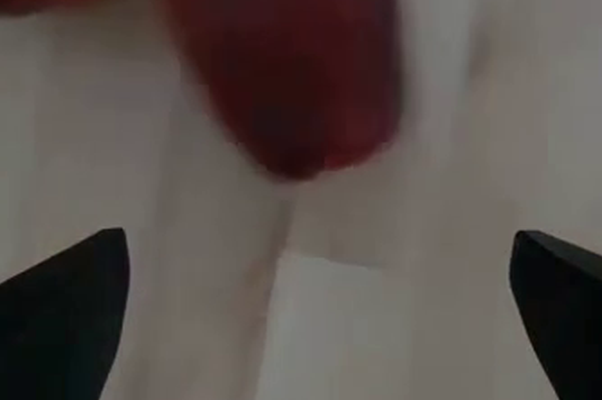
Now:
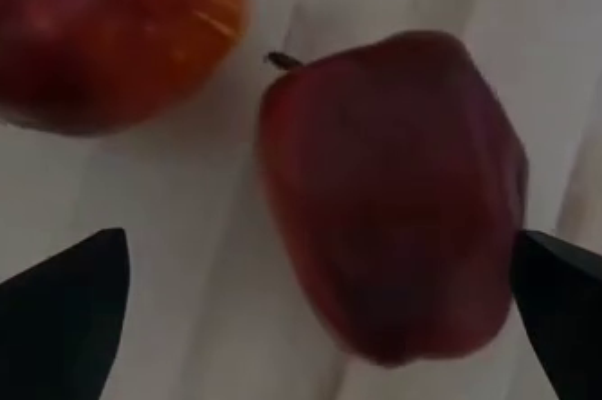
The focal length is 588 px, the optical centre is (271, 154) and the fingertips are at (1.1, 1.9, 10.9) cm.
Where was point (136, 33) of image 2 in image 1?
out of view
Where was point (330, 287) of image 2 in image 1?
[235, 115]
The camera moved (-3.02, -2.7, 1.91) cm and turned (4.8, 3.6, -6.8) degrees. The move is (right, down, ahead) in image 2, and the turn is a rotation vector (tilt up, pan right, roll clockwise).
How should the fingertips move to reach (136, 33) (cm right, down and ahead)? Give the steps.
Match in image 1: out of view, so can't triangulate
Depth ≈ 10.5 cm
Right of the camera = (x - centre x) · depth / focal length = (136 - 271) · 10.5 / 588 = -2.4 cm
Down from the camera = (y - centre y) · depth / focal length = (33 - 154) · 10.5 / 588 = -2.2 cm
From the fingertips = (right, down, depth) - fingertips = (-2.4, -2.2, 10.5) - (1.1, 1.9, 10.9) = (-3.5, -4.1, -0.4) cm
Between the fingers? no
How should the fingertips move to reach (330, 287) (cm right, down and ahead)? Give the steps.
Match in image 1: (235, 115)
Lens distortion: small
With the camera's turn undone = (235, 115) rotated by (-4.8, -3.6, 6.8) degrees = (200, 158)
Shift in x = 200 - 330 = -130 px
Pixels from centre = 200 - 271 = -71 px
Depth = (focal length · move right - pixels from centre · move ahead) / shift = (588 · (-3.02) - (-71) · 1.91) / (-130) = (-1775.76 - (-135.61)) / (-130) = -1640.15 / (-130) = 12.6 cm
Right of the camera = (x - centre x) · depth / focal length = (330 - 271) · 12.6 / 588 = 1.3 cm
Down from the camera = (y - centre y) · depth / focal length = (287 - 154) · 12.6 / 588 = 2.9 cm
From the fingertips = (right, down, depth) - fingertips = (1.3, 2.9, 12.6) - (1.1, 1.9, 10.9) = (0.2, 1.0, 1.7) cm
Between the fingers? maybe
